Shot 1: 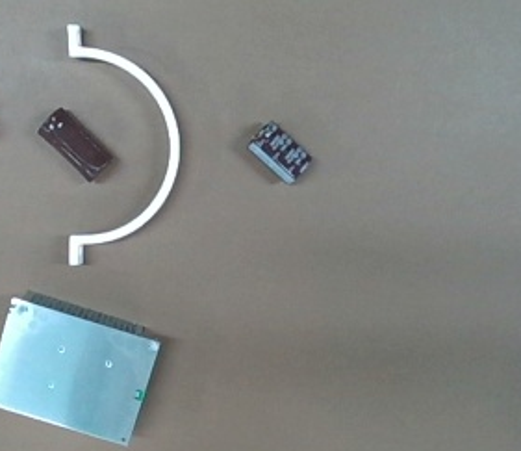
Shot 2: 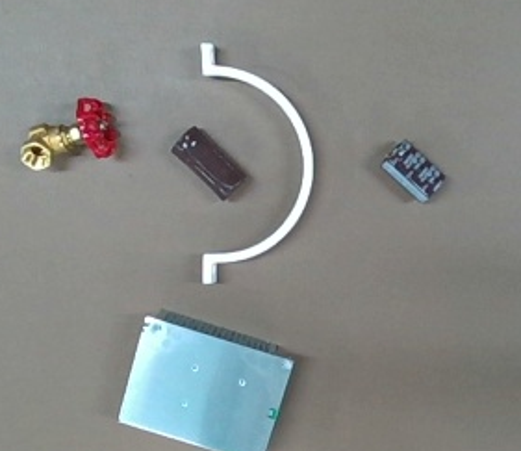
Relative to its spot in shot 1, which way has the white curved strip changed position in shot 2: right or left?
right
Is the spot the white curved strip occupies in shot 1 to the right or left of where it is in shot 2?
left
